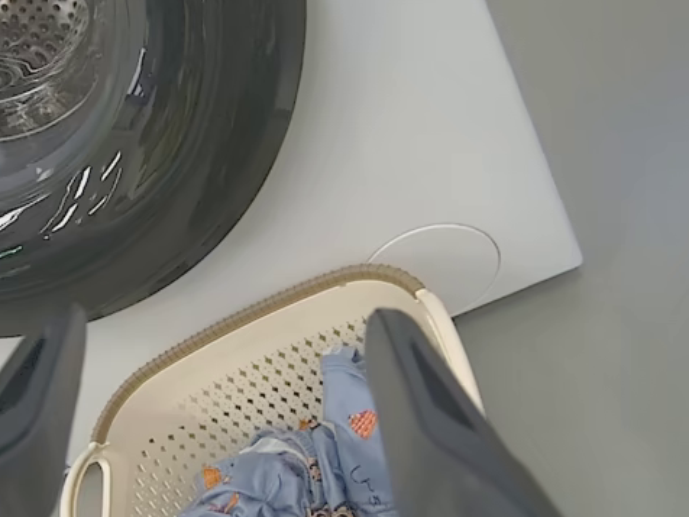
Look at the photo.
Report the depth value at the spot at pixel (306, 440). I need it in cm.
53 centimetres
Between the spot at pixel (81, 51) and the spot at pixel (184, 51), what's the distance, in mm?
94 millimetres
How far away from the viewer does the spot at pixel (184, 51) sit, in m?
0.37 metres
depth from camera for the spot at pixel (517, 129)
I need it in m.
0.48 metres
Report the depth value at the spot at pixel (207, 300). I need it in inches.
21 inches
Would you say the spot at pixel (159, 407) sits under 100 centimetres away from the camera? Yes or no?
yes
